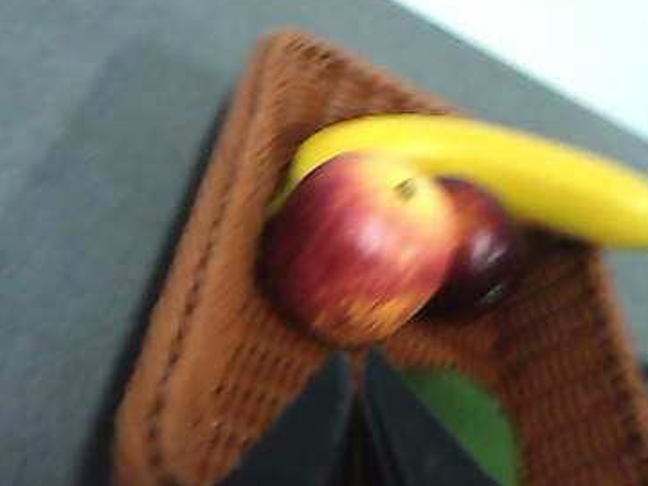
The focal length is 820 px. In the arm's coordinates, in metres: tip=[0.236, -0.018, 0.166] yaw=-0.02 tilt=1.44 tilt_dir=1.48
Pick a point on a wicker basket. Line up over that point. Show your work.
Wicker basket: at (585, 474)
Going straight down, the gripper lands: below the image
Offset right in the image ≈ 0.153 m
Offset up in the image ≈ 0.124 m
Image right, in the arm's axes = (cos(yaw), sin(yaw)) = (cos(-0.02), sin(-0.02)) = (1.000, -0.020)
Image up, in the arm's axes = (-sin(yaw), cos(yaw)) = (0.020, 1.000)
Move = offset right × image right + offset up × image up = 0.153 × (1.000, -0.020) + 0.124 × (0.020, 1.000) = (0.155, 0.121) m
Goal = tip + move = (0.236, -0.018) + (0.155, 0.121) = (0.391, 0.103) m
Distance to move = √(0.155² + 0.121²) = 0.197 m
Lined up before the move (within 0.02 m)? 0.197 ≥ 0.02, so no
